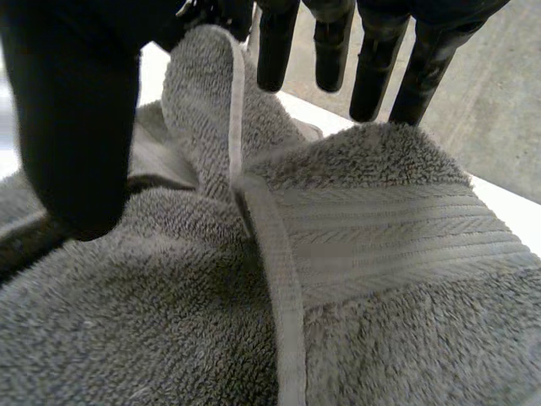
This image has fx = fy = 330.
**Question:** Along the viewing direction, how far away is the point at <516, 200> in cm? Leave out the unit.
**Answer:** 52.5

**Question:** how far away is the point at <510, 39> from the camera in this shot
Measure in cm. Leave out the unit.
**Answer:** 53.0

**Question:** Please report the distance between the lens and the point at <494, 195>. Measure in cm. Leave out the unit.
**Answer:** 52.2

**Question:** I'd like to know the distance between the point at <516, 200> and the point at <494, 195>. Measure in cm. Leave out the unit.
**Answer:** 3.8

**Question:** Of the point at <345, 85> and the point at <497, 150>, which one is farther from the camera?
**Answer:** point at <345, 85>

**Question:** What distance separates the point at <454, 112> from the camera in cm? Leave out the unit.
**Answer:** 60.1

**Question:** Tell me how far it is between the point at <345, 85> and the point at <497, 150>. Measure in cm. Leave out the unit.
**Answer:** 32.6

